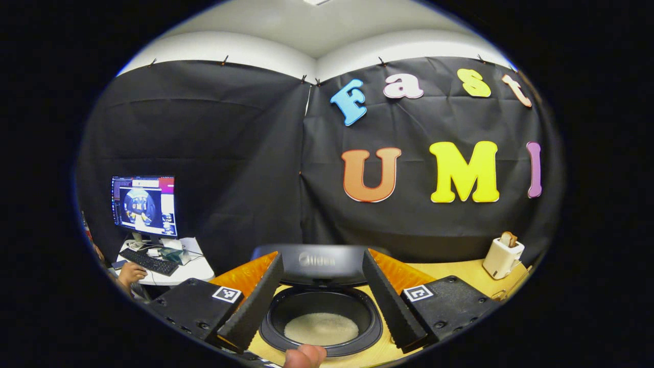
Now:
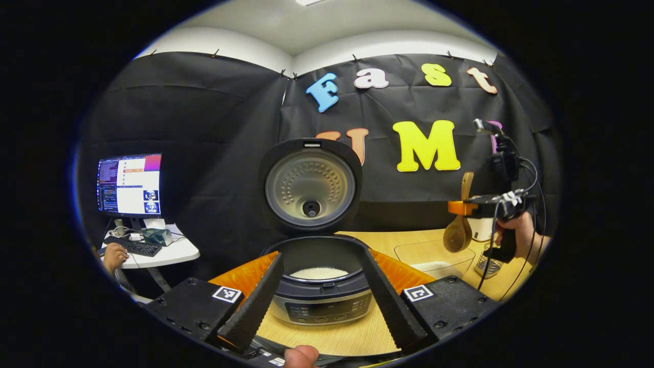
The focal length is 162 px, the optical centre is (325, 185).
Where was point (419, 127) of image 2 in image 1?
[459, 148]
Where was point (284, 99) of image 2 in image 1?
[307, 110]
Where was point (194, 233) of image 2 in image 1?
[213, 250]
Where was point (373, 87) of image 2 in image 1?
[405, 96]
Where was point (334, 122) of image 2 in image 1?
[362, 139]
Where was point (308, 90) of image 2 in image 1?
[333, 99]
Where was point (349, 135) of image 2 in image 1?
[379, 156]
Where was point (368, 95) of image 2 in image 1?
[400, 106]
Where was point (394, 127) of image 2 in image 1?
[431, 148]
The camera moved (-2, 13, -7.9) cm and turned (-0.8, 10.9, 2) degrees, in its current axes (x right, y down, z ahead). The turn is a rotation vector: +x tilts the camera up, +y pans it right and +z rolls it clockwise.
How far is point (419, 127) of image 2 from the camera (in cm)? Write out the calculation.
Match in image 1: (459, 148)
Lens distortion: too large to triangulate
Depth ≈ 65.3 cm
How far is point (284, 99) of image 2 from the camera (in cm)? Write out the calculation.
Match in image 1: (307, 110)
Lens distortion: too large to triangulate
Depth ≈ 102.6 cm
